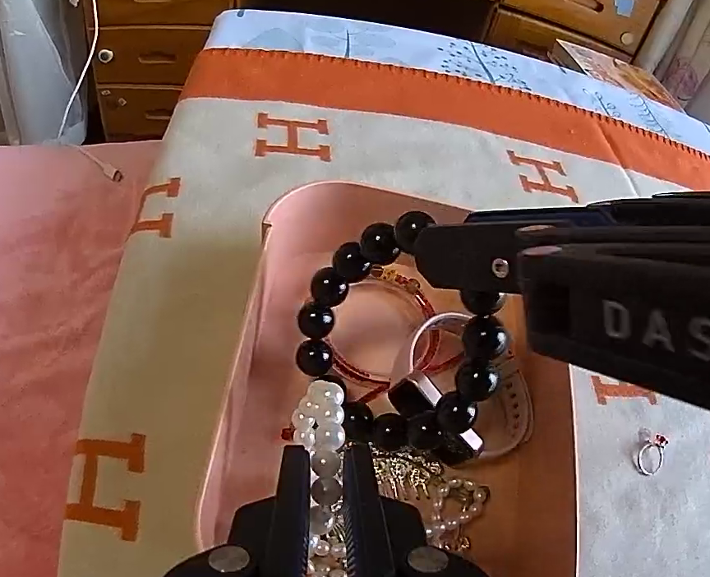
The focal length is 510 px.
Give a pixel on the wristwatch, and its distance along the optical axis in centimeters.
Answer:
(514, 419), 21.1 centimeters

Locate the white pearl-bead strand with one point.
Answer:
(325, 411)

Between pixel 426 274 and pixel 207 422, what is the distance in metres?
0.11

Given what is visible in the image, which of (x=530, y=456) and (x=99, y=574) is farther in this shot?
(x=530, y=456)

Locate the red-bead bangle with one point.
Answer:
(369,377)

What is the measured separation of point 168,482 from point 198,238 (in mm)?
124

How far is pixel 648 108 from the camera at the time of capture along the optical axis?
18.46 inches

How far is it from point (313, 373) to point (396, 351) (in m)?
0.05

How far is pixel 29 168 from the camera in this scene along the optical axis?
433 millimetres

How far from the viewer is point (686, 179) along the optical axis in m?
0.39

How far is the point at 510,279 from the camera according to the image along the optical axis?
120 millimetres

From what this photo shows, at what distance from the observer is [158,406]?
0.20 m

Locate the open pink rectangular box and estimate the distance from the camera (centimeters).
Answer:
(282, 210), 20.9 centimeters

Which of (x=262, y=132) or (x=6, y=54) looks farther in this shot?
(x=6, y=54)

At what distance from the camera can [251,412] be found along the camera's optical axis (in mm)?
199

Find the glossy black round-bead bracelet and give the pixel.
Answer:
(320,316)

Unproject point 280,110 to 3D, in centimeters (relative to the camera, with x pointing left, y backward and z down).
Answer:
(4.8, -32.3, -12.0)

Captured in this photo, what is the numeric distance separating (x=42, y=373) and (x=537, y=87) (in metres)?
0.48

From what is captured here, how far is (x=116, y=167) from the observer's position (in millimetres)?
446

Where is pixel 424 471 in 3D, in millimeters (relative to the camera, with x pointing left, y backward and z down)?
(-29, -192, 73)

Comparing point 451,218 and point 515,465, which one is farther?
point 451,218

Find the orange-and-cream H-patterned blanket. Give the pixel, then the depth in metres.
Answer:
[189, 287], 0.231 metres

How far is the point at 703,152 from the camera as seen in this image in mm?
444
